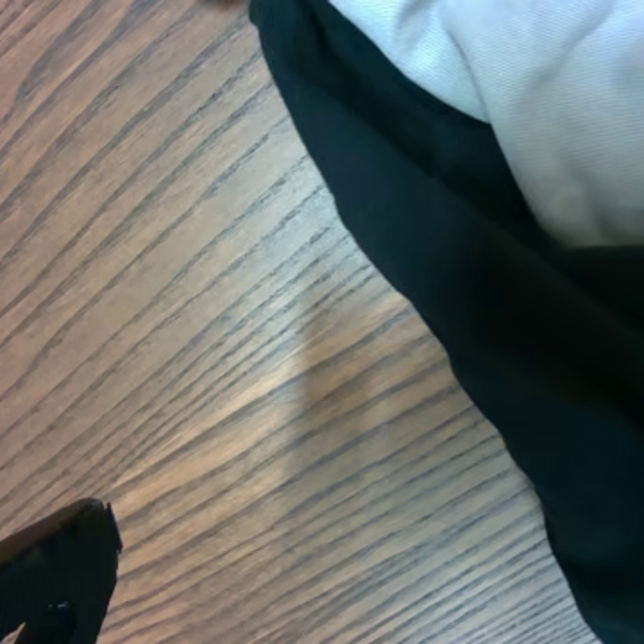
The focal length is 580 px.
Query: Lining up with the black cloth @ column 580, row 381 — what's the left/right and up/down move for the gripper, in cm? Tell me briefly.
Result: The offset is 4.2 cm right and 0.8 cm up.
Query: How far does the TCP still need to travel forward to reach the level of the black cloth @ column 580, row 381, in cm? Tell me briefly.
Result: 3.6 cm forward.
